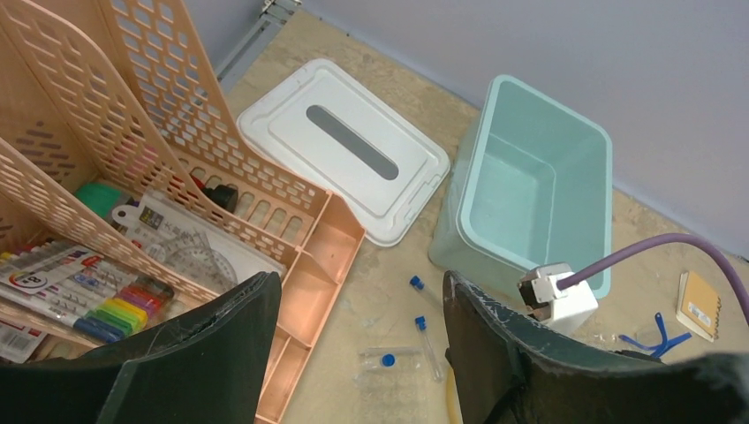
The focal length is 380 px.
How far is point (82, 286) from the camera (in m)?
0.362
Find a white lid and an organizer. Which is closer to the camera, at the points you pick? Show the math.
White lid: pixel (318, 125), depth ≈ 57.0 cm
Organizer: pixel (116, 117), depth ≈ 31.0 cm
Depths: 31.0 < 57.0
Closer to the camera: organizer
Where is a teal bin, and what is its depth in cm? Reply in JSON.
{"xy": [524, 220], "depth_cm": 64.3}
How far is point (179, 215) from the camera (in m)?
0.422
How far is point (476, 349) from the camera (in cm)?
9.8
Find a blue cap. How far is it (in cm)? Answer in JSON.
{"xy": [417, 283], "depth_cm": 53.2}
